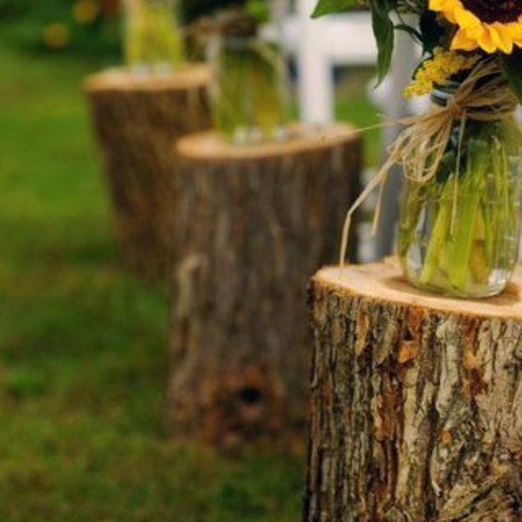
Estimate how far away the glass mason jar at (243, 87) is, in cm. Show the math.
Endpoints: (239, 17), (255, 141)
True span ~ 25.8 cm
Span in pixels = sqrt((255 - 239)**2 + (141 - 17)**2) = 125 px
Focal length ~ 1270 px
Depth = focal length * true span / span in pixels = 1270 * 25.8 / 125 = 262.1 cm
